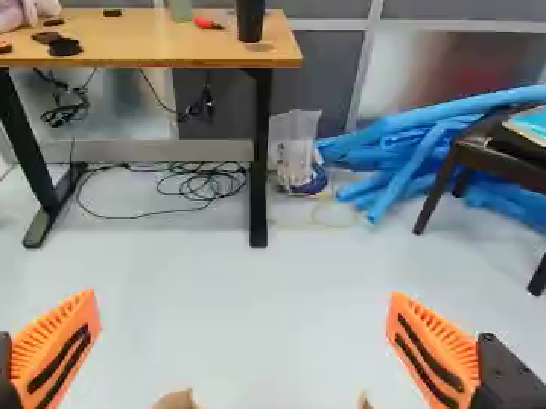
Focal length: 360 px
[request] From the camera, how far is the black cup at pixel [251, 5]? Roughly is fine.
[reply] about 39 inches
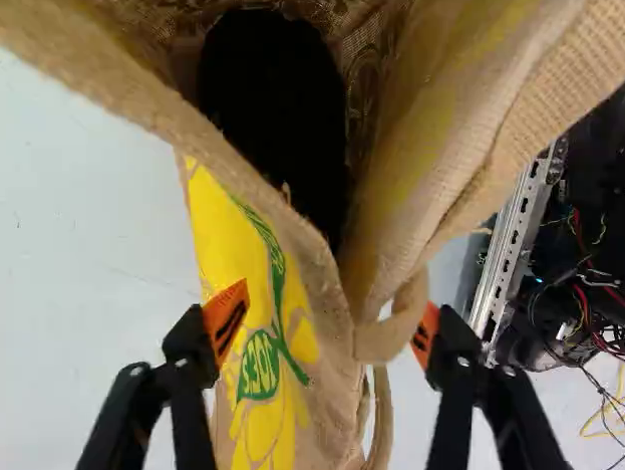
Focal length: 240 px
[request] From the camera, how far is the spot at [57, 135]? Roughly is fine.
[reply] about 11 inches
